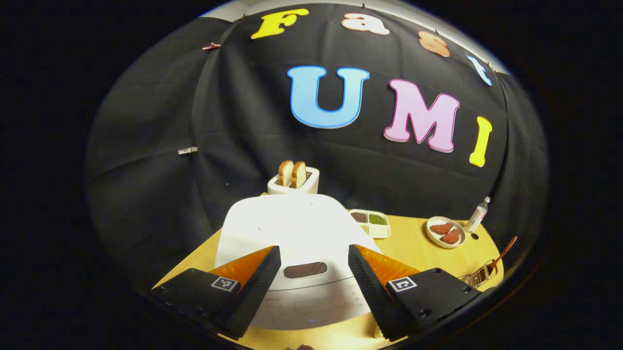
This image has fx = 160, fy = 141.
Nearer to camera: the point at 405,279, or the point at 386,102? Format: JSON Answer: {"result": "point at 405,279"}
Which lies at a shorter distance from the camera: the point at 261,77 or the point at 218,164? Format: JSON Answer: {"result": "point at 261,77"}
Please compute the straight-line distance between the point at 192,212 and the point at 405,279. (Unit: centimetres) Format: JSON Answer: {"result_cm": 94.6}
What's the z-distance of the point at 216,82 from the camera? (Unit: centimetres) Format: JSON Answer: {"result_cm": 53.4}
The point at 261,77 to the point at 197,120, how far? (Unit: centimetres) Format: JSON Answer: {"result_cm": 39.8}
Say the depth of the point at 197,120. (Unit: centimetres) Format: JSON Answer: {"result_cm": 58.1}
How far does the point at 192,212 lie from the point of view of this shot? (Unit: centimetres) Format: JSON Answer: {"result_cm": 65.3}
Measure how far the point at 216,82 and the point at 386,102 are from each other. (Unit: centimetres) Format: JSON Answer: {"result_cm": 81.0}
